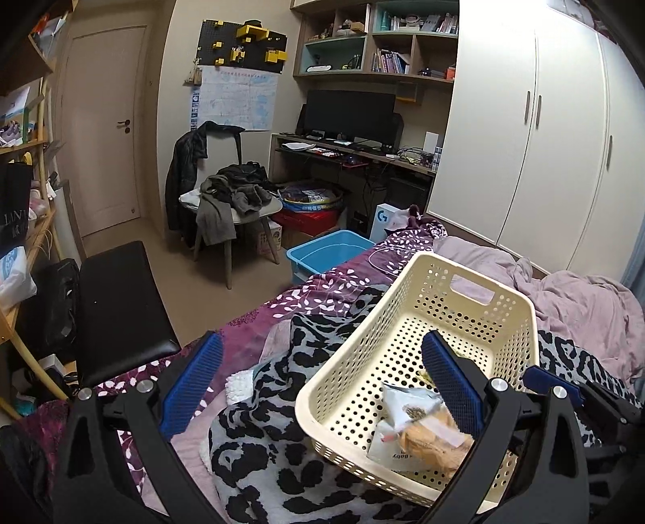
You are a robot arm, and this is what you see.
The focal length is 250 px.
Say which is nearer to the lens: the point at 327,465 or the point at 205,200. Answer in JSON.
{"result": "point at 327,465"}
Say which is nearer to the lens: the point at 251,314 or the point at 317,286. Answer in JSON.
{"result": "point at 251,314"}
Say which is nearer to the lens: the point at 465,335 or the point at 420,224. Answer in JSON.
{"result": "point at 465,335"}
